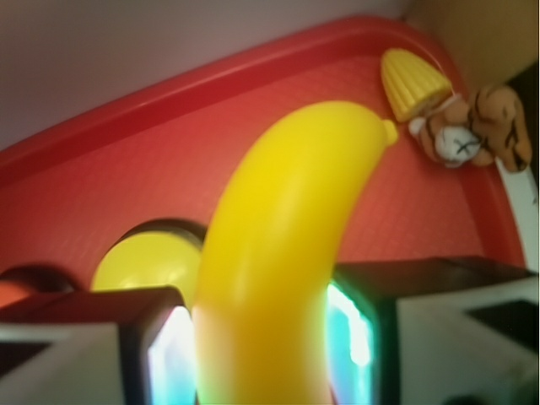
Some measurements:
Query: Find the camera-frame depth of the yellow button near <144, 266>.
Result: From the lens, the yellow button near <144, 266> is about 5.5 inches away.
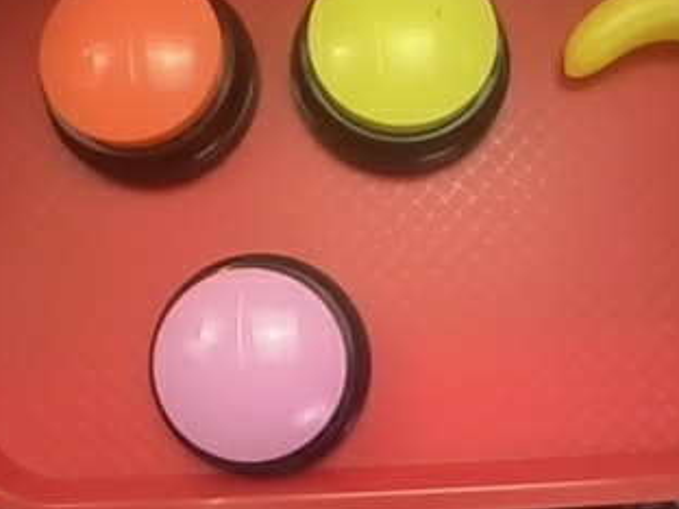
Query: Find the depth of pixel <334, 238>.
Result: From the lens, pixel <334, 238> is about 11.9 inches away.
